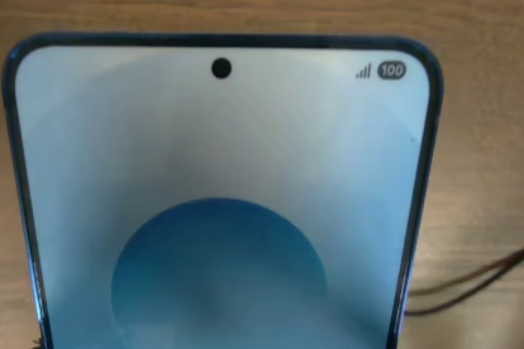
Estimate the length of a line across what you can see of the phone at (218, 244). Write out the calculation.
Real size ~ 7.7 cm
Edge pixels: (26, 243), (414, 247)
Size in the image = sqrt((414 - 26)**2 + (247 - 243)**2) = 388 px
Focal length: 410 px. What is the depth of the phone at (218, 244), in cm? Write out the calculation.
Distance = focal length * real size / size in the image = 410 * 7.7 / 388 = 8.1 cm
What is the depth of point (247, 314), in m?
0.086
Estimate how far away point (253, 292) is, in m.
0.085
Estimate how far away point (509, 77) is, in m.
0.241
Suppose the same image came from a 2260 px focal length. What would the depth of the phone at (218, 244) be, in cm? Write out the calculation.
Distance = focal length * real size / size in the image = 2260 * 7.7 / 388 = 44.9 cm
